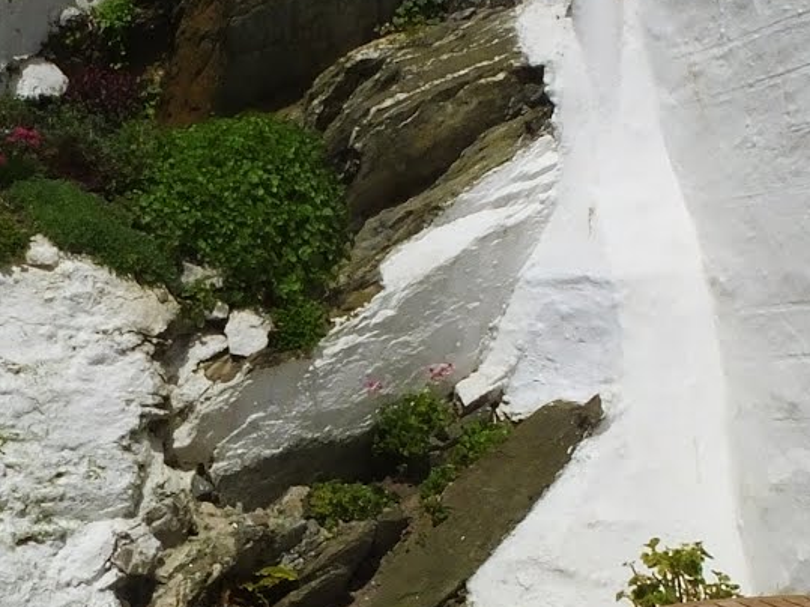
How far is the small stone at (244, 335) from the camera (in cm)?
610.2
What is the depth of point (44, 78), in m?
6.910
